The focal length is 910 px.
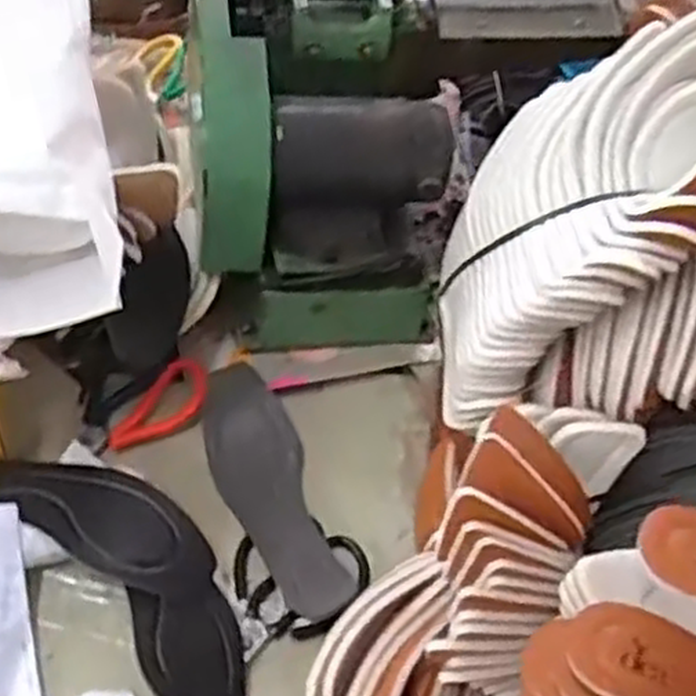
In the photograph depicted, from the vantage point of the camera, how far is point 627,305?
0.64 meters

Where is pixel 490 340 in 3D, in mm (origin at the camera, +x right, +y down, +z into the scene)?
(99, -5, 658)

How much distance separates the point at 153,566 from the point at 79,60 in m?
0.36

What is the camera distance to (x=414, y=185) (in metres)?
0.76

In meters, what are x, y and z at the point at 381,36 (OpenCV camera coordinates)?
(0.026, -0.256, 0.771)

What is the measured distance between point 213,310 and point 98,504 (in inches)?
9.35

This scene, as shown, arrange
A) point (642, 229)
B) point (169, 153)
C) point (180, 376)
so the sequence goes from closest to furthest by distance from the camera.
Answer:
point (642, 229) < point (180, 376) < point (169, 153)

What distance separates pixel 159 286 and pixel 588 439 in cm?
35.0

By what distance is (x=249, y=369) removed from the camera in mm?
791

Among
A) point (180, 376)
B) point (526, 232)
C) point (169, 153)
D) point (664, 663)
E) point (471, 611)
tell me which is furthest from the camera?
point (169, 153)

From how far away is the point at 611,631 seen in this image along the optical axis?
1.617 ft

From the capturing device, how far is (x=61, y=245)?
605 millimetres

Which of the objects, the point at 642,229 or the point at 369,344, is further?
the point at 369,344

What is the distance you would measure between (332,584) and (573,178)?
1.135ft

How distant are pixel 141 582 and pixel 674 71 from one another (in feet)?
1.67

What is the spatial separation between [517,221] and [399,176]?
0.348 ft

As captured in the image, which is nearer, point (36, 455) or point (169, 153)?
point (36, 455)

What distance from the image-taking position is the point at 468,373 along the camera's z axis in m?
0.67

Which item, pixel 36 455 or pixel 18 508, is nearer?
pixel 18 508

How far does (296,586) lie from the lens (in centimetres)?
68.0

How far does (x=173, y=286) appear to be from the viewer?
743 mm

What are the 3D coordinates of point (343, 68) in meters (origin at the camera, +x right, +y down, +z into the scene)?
(-0.006, -0.241, 0.803)

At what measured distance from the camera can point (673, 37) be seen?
0.67 m
